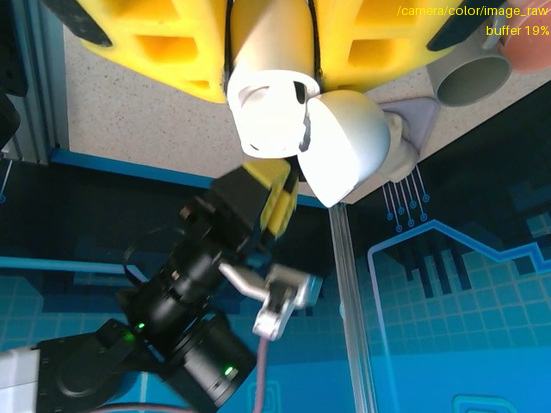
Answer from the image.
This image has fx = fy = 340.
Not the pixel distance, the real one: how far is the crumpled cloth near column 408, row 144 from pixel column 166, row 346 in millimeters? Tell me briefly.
Approximately 566mm.

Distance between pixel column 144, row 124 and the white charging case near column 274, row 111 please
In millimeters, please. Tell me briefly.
Approximately 576mm.

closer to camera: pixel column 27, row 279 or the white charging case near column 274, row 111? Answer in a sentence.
That's the white charging case near column 274, row 111.

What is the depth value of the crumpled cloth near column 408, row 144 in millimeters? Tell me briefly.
Close to 659mm.

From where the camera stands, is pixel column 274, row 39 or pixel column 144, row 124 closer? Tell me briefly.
Should be pixel column 274, row 39.

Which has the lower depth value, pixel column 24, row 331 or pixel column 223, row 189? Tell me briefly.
Pixel column 223, row 189, I think.

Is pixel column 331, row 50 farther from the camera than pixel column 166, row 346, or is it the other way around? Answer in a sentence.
Pixel column 166, row 346 is deeper.

